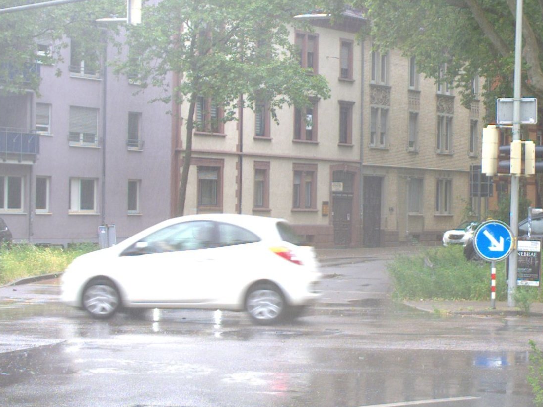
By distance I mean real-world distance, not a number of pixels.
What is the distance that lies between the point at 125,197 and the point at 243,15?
1039 centimetres

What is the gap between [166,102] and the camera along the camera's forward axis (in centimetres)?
7178

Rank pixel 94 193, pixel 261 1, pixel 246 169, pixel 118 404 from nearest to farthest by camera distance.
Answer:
pixel 118 404, pixel 261 1, pixel 94 193, pixel 246 169

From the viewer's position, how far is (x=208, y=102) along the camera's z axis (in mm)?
67079

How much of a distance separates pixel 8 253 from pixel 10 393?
5.74m

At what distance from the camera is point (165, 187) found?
236ft

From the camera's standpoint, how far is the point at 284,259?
22.6 metres

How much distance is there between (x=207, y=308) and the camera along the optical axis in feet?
75.1

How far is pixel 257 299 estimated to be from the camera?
894 inches

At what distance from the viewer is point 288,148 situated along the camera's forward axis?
3148 inches

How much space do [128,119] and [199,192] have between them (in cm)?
467

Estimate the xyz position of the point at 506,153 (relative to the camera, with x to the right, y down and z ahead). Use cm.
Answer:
(414, -87, 2972)

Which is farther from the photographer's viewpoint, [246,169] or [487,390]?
[246,169]

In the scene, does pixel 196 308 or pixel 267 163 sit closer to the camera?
pixel 196 308

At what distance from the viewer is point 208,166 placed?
244 feet

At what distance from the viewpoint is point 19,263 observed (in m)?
35.8

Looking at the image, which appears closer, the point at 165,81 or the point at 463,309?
the point at 463,309

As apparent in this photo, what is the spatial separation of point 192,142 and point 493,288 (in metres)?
41.9

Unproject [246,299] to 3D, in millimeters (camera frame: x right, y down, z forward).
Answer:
(-332, 1281, 22732)

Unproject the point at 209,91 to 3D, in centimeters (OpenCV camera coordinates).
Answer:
(-246, -439, 6693)

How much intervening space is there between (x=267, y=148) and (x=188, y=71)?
23.2 feet

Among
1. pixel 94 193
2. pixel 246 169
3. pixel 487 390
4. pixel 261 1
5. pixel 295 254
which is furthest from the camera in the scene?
pixel 246 169

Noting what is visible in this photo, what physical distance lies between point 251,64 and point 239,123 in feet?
45.6
